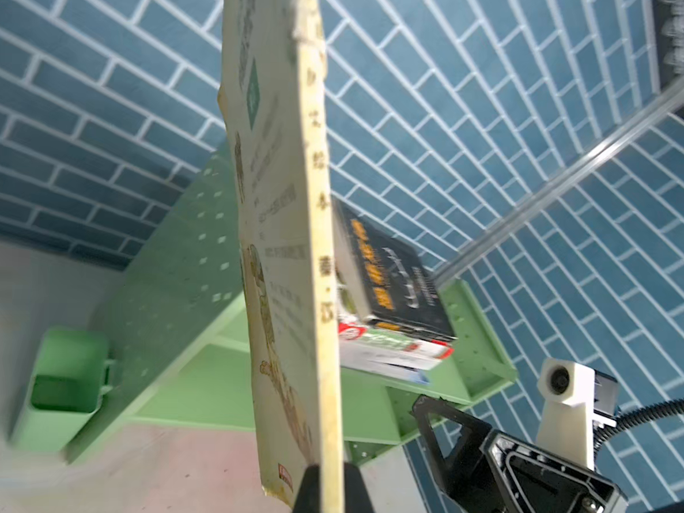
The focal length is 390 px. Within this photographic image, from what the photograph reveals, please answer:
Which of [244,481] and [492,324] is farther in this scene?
[492,324]

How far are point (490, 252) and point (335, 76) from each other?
2.060ft

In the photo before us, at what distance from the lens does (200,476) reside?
0.536m

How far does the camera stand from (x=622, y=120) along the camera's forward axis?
83.1 cm

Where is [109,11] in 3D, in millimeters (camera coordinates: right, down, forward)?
(-244, -239, 397)

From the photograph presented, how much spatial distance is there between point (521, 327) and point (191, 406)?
2.399 ft

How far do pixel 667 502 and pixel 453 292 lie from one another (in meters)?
0.469

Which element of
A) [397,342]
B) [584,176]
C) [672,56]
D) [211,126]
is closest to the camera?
[397,342]

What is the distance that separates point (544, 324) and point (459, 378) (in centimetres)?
31.7

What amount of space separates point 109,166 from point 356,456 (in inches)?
25.26

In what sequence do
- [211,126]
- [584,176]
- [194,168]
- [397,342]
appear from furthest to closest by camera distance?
[584,176]
[194,168]
[211,126]
[397,342]

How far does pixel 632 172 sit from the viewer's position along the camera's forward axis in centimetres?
82.2

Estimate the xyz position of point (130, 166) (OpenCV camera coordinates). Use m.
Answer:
(-0.299, -0.118, 0.535)

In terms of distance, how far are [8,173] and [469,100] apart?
2.229 feet

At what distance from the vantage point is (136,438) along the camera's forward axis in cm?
50.4

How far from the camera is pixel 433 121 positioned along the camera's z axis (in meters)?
0.659

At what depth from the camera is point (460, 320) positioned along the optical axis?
71.0 centimetres

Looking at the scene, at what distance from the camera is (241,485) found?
576 millimetres

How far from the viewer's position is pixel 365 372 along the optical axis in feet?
1.514

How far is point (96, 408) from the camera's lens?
1.271 feet

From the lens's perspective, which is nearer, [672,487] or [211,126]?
[211,126]

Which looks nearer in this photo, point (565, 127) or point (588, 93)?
point (588, 93)

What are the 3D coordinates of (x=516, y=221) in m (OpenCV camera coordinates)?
(0.416, -0.077, 0.946)
